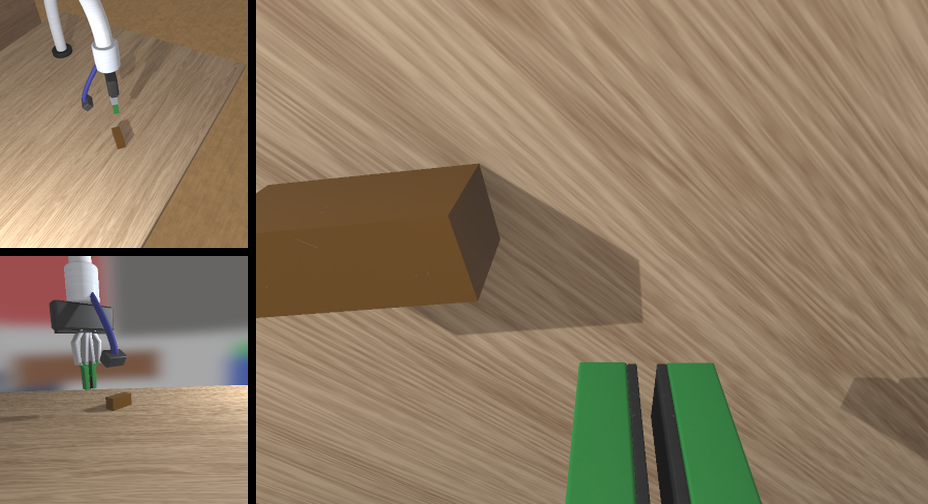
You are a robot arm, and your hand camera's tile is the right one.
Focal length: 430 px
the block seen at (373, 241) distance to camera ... 10.5 centimetres
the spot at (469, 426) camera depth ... 20.1 centimetres
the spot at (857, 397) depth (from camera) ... 18.3 centimetres
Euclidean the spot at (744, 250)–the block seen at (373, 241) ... 11.0 centimetres
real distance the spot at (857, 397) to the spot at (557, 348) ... 13.1 centimetres
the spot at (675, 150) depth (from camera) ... 12.2 centimetres
